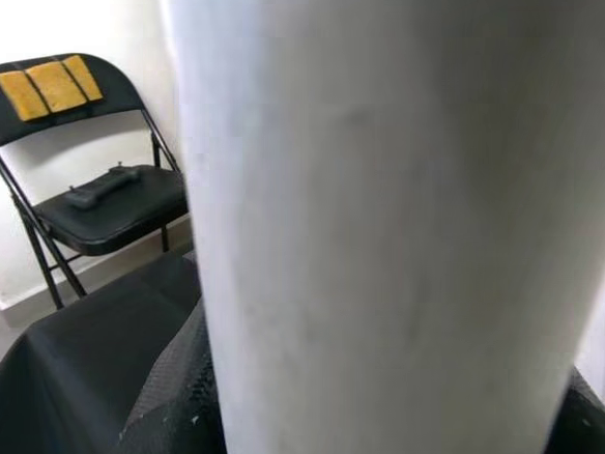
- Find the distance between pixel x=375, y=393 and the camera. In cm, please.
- ~6.1 centimetres
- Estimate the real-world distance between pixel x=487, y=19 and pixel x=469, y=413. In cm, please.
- ~5.5 centimetres
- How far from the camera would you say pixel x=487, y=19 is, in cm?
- ~4.7 centimetres
